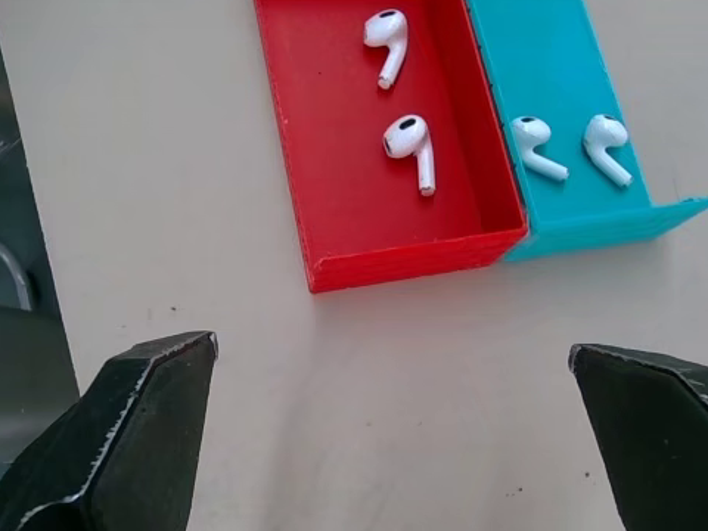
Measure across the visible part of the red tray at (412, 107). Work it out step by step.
Real size ≈ 7.8 cm
Opposite edges: (281, 132), (488, 93)
Size in pixels = √((488 − 281)² + (132 − 93)²) = 211 px
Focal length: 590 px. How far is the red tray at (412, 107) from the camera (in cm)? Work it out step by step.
Distance = focal length × real size / size in pixels = 590 × 7.8 / 211 = 21.8 cm
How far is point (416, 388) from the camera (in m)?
0.209
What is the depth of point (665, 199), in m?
0.243
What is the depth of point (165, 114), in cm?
22.2
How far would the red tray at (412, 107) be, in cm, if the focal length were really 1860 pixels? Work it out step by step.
Distance = focal length × real size / size in pixels = 1860 × 7.8 / 211 = 68.8 cm
